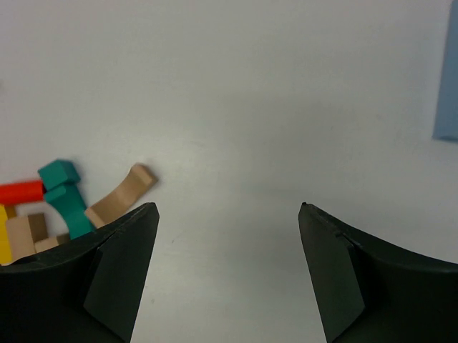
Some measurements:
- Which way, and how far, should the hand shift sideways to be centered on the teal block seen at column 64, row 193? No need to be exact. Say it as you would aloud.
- Seventeen centimetres to the left.
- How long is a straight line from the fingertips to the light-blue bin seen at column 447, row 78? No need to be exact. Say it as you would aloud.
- Thirty-one centimetres.
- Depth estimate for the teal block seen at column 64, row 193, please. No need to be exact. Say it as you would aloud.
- Twenty-eight centimetres.
